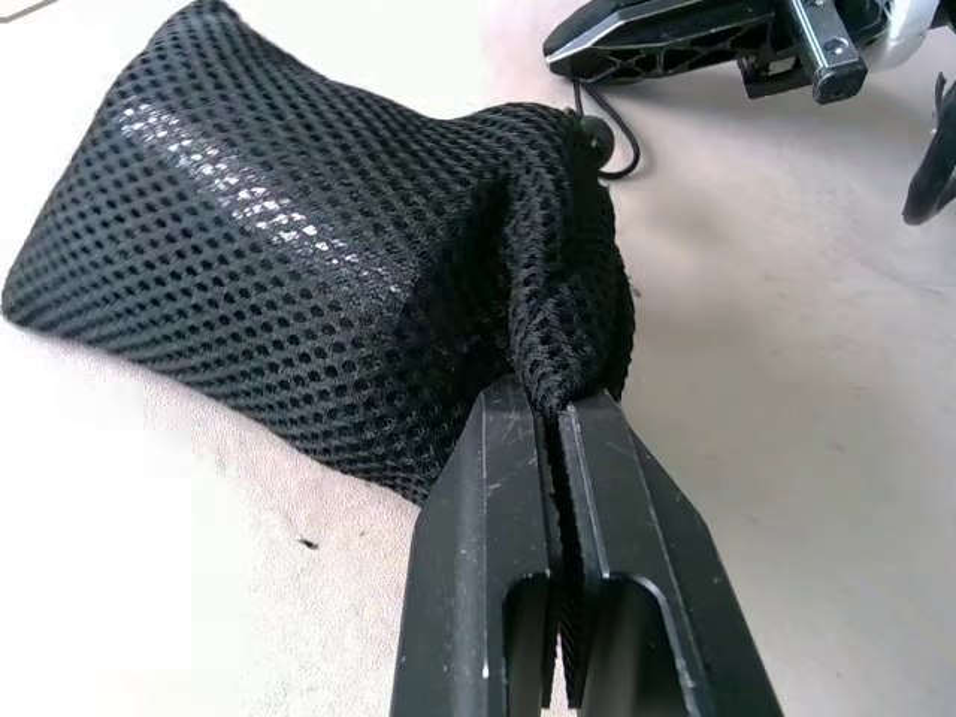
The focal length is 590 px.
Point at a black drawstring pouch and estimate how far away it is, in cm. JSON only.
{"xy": [330, 286], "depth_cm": 9.7}
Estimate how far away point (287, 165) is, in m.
0.105
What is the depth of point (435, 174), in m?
0.104
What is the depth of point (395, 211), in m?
0.099
